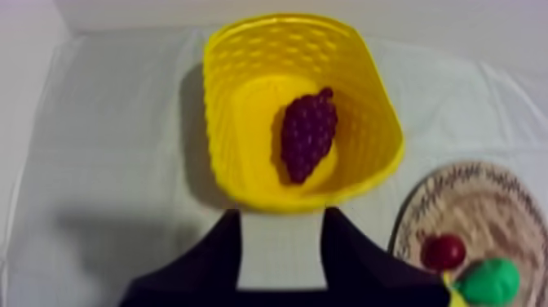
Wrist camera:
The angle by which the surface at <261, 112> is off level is 0°.
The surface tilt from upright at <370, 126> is 11°.
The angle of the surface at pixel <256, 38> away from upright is 3°.
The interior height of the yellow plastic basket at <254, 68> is 0.112 m.
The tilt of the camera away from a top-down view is 24°.
